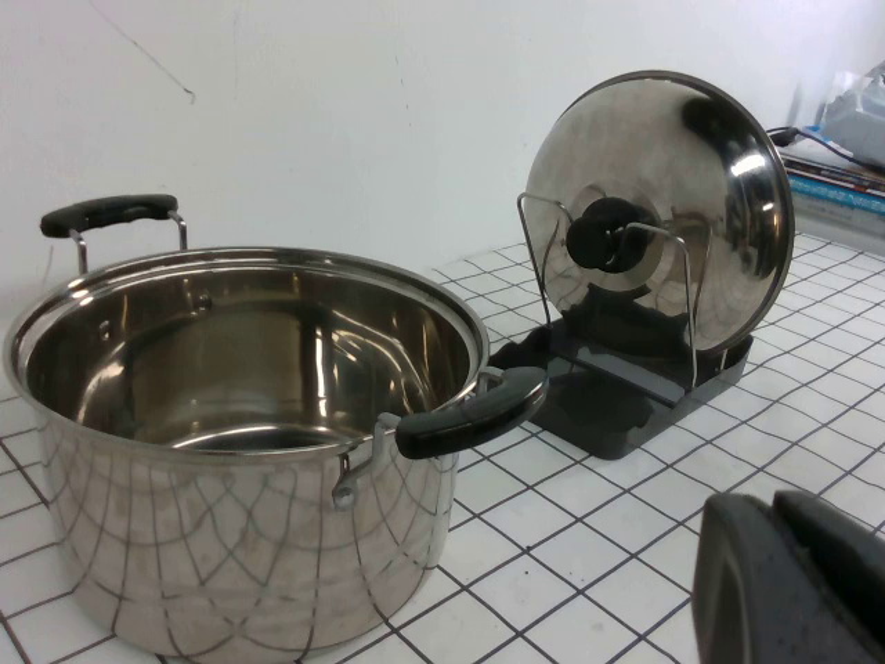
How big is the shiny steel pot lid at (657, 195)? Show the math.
Actual size ≈ 19.2 cm
Edges: (652, 71), (664, 353)
Size in the image = √((664 − 652)² + (353 − 71)²) = 282 px
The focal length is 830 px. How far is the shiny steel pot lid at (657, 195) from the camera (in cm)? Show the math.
Distance from the camera = focal length × actual size / size in the image = 830 × 19.2 / 282 = 56.5 cm
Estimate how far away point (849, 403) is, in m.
0.716
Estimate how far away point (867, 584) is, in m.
0.087
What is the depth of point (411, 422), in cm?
31.5
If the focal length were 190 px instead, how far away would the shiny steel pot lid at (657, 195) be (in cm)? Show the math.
Distance from the camera = focal length × actual size / size in the image = 190 × 19.2 / 282 = 12.9 cm
